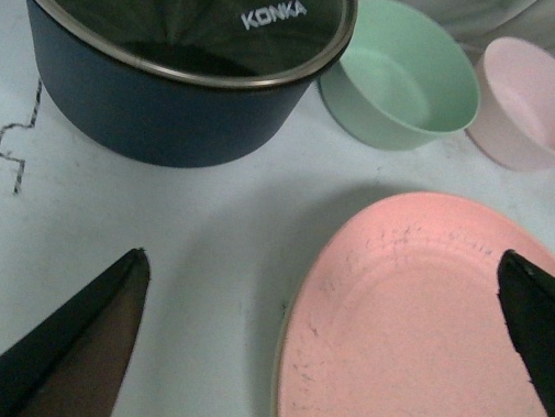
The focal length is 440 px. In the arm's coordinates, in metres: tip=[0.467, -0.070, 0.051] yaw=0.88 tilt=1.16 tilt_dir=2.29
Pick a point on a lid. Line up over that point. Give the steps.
Lid: pixel (273, 13)
Spot straight below the gripper: (187, 358)
Gap right in the picture ≈ 0.002 m
Gap up in the picture ≈ 0.128 m
Picture right, in the arm's axes = (cos(yaw), sin(yaw)) = (cos(0.88), sin(0.88)) = (0.637, 0.771)
Picture up, in the arm's axes = (-sin(yaw), cos(yaw)) = (-0.771, 0.637)
Move = gap right * picture right + gap up * picture up = 0.002 * (0.637, 0.771) + 0.128 * (-0.771, 0.637) = (-0.097, 0.083) m
Target = tip + move = (0.467, -0.070) + (-0.097, 0.083) = (0.370, 0.013) m
Distance to move = sqrt((-0.097)^2 + 0.083^2) = 0.128 m
Already lined up (within 0.02 m)? 0.128 >= 0.02, so no
